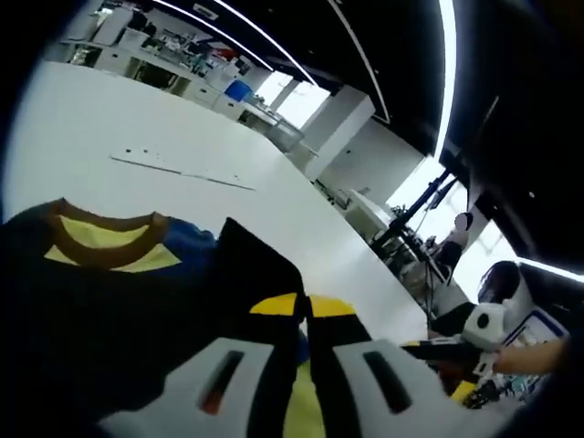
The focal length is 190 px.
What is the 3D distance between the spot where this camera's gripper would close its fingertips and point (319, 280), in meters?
0.188

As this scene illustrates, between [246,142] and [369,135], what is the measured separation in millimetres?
4974

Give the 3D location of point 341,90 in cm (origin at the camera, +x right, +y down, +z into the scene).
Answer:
(101.9, -302.0, 396.3)

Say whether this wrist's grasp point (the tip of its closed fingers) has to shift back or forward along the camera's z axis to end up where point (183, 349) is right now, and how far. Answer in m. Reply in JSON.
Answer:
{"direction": "back", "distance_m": 0.029}

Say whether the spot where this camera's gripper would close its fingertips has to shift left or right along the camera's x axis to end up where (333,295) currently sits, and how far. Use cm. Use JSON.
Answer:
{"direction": "right", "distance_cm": 5.7}

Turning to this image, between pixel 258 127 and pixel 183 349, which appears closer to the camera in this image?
pixel 183 349

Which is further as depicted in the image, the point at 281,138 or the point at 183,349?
the point at 281,138

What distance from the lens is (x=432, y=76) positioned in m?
1.841

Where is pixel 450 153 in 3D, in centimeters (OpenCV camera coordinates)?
(345.8, -138.0, 327.5)

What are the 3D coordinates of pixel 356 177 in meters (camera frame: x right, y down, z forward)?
(1.474, -0.952, 4.859)

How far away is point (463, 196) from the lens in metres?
3.339

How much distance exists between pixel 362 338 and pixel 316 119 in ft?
15.783

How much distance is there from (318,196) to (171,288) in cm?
63.7

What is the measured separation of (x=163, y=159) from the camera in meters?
0.251

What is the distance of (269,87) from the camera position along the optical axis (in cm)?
596.2

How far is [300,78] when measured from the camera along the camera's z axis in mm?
5529

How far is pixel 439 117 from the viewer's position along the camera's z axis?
2.625 metres

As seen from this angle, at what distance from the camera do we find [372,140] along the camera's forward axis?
4704mm

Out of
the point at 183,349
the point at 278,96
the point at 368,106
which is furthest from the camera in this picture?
the point at 278,96

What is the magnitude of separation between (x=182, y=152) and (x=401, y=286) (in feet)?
2.427

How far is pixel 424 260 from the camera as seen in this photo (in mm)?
673

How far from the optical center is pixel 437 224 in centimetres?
359.8

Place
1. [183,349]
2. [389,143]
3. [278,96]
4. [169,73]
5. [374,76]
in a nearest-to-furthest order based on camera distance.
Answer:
[183,349] → [169,73] → [374,76] → [389,143] → [278,96]

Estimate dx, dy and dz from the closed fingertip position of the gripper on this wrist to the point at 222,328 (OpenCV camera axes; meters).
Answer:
(-0.064, 0.047, 0.009)

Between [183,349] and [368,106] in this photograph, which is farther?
[368,106]

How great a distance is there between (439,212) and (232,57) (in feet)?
25.196

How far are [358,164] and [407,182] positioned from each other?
139.9cm
